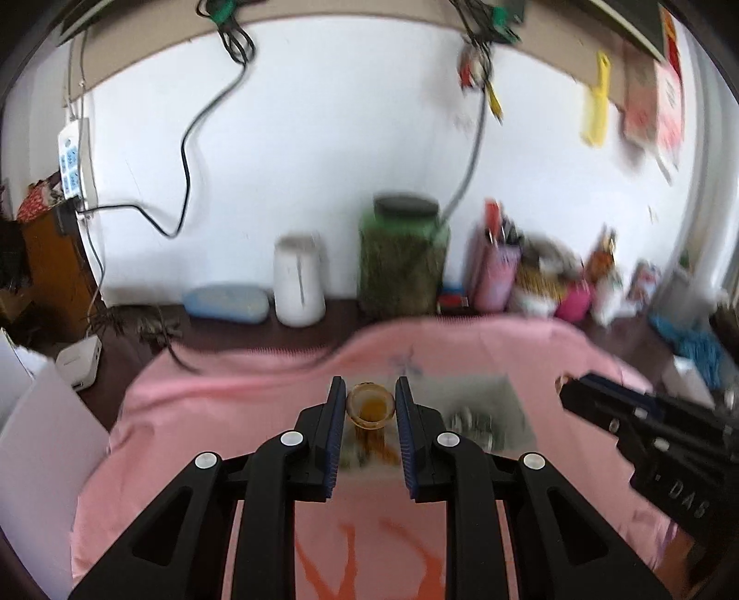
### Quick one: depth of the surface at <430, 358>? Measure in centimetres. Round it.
around 35 centimetres

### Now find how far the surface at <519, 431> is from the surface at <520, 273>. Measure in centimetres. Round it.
around 26 centimetres

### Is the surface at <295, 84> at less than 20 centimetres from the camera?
no

